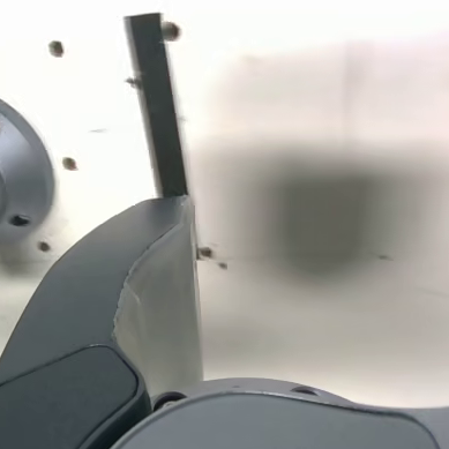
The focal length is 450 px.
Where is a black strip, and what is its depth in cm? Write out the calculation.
Position in the image: (157, 105)
Edges: (141, 108), (173, 103)
Size in pixels = √((173 - 141)² + (108 - 103)²) = 32 px
True size ≈ 1.8 cm
Distance from the camera = focal length × true size / size in pixels = 450 × 1.8 / 32 = 25.3 cm
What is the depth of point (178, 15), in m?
0.225
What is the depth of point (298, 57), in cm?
22.7
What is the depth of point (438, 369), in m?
0.323
